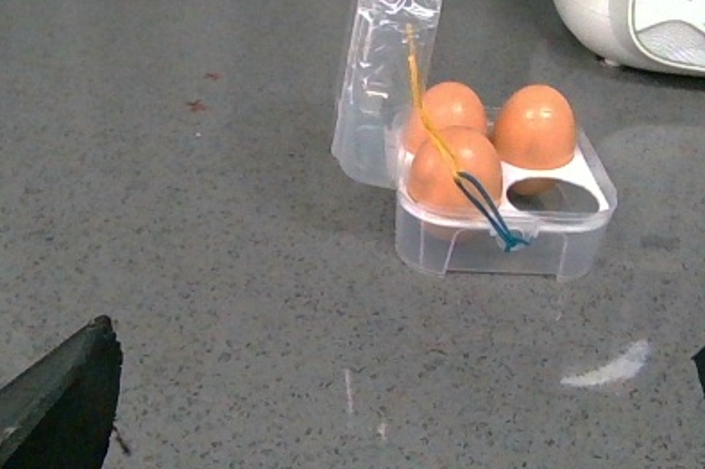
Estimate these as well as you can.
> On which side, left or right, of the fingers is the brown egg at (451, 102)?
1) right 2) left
1
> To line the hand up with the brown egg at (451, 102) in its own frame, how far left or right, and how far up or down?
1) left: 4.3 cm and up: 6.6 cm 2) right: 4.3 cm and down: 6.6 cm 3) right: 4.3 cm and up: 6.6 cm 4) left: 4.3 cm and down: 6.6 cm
2
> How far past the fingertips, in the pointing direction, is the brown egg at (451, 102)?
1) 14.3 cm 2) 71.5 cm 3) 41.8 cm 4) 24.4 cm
4
